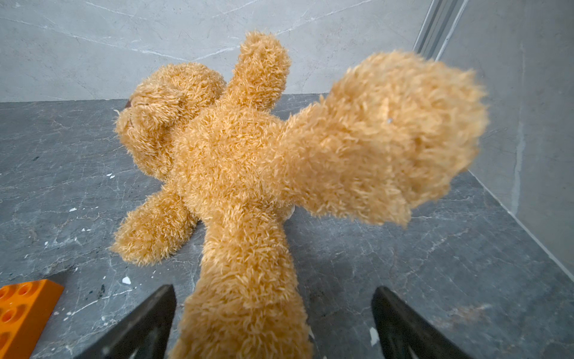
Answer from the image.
Along the tool axis, the small orange lego brick sits beyond the tool tip by 0.04 m.
To line the gripper up with the small orange lego brick, it should move 0.18 m to the left and 0.06 m down.
